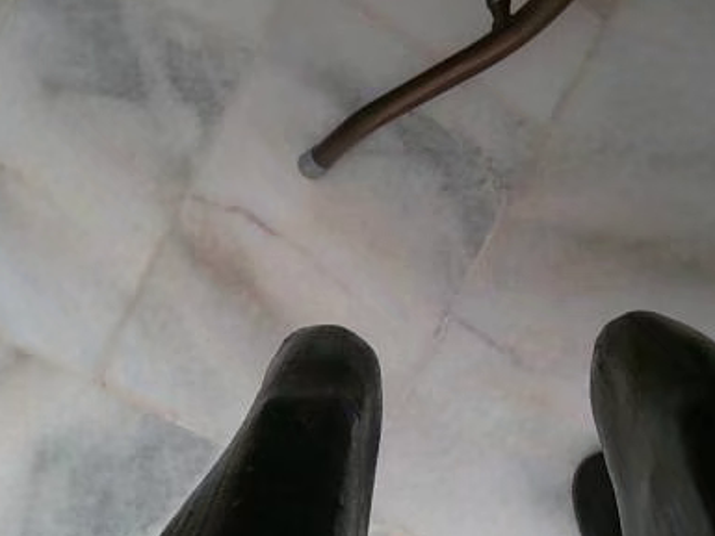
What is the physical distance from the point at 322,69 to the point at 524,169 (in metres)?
0.214

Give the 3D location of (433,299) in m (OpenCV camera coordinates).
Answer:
(0.068, 0.029, 0.689)

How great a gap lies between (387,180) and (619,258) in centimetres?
21.9

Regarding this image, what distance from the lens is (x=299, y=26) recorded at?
76.3 centimetres

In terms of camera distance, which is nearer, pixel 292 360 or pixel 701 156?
pixel 292 360

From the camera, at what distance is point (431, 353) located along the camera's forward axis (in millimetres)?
682

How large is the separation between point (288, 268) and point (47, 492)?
313 millimetres

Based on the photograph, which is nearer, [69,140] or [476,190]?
[476,190]

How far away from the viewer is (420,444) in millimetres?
672

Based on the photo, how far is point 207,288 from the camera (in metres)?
0.743

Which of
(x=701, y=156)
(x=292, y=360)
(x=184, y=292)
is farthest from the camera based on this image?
(x=184, y=292)

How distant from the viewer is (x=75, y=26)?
0.832 meters

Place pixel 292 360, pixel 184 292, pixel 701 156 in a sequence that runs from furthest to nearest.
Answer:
pixel 184 292 → pixel 701 156 → pixel 292 360

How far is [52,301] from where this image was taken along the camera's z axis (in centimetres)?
78.2

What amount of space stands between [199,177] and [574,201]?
13.84 inches

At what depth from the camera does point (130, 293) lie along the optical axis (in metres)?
0.762

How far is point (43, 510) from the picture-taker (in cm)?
75.1

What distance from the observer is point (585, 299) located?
657 millimetres

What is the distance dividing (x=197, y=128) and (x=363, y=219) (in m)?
0.189

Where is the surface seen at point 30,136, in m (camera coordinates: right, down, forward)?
(-0.322, -0.129, 0.822)

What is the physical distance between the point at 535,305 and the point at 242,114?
13.05 inches

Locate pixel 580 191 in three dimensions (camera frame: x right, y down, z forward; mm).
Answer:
(196, -66, 672)
